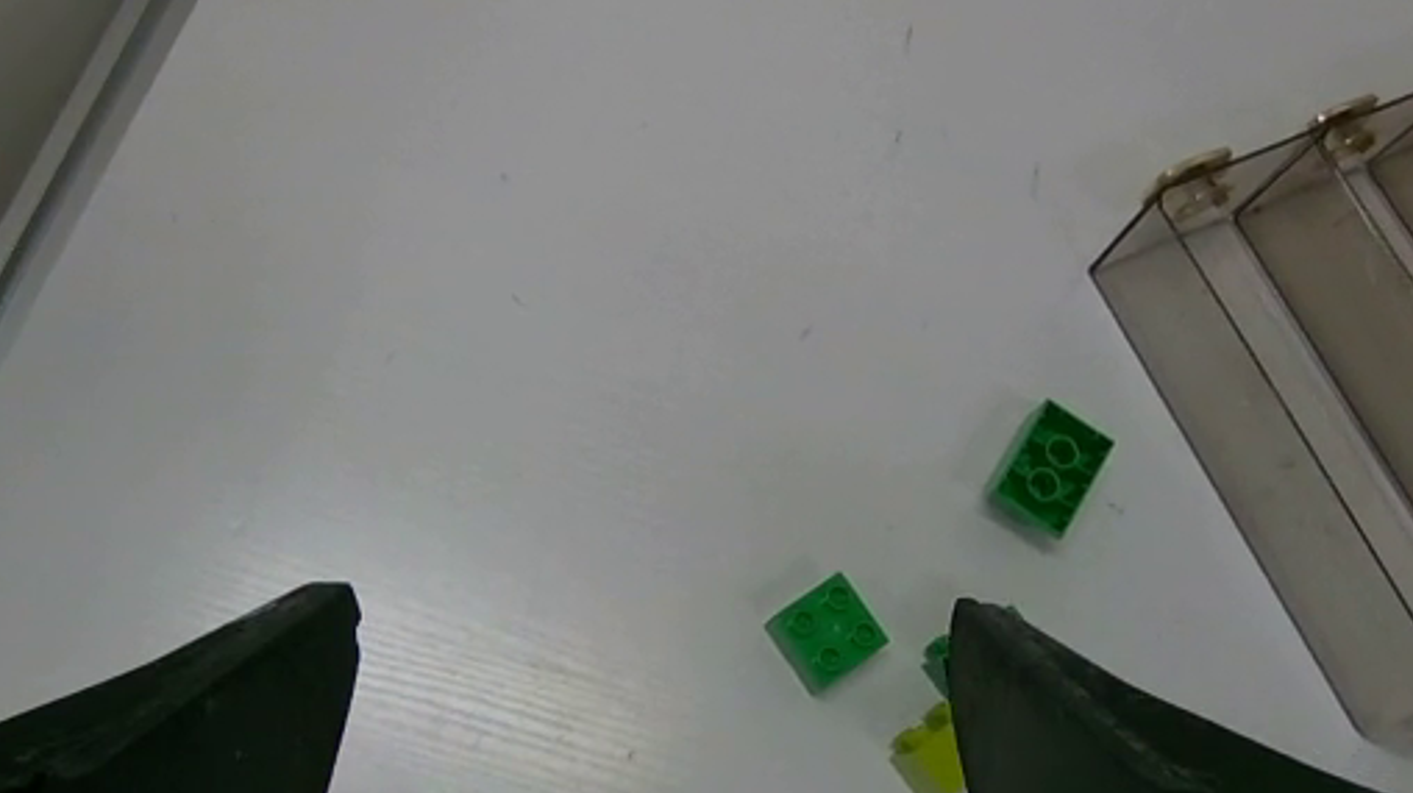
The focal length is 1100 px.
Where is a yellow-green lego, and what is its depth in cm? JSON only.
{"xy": [927, 758], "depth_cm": 37.6}
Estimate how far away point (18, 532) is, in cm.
39.1
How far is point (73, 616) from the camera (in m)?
0.39
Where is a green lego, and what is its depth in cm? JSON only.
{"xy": [821, 633], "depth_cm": 39.3}
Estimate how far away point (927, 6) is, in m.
0.50
